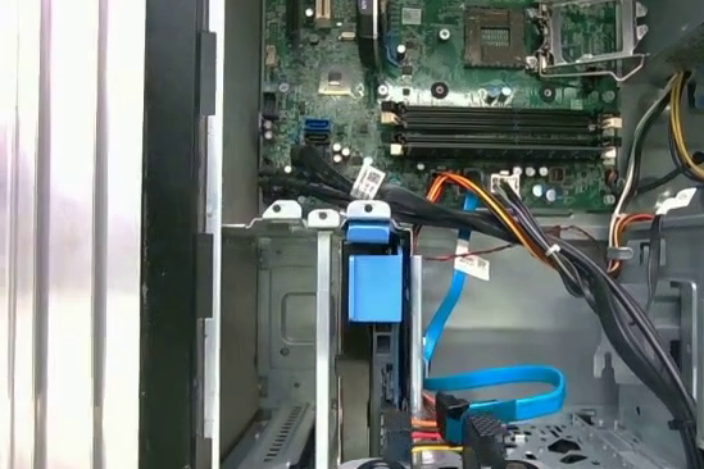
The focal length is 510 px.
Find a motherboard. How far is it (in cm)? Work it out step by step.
Position in the image: (428, 49)
Edges: (263, 63), (612, 70)
Apparent size = √((612 − 263)² + (70 − 63)²) = 349 px
Physical size ≈ 23.5 cm
Distance from the camera = focal length × physical size ÷ apparent size = 510 × 23.5 ÷ 349 = 34.3 cm
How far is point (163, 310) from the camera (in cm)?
18.2
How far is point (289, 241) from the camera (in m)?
0.353
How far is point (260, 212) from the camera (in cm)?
34.0
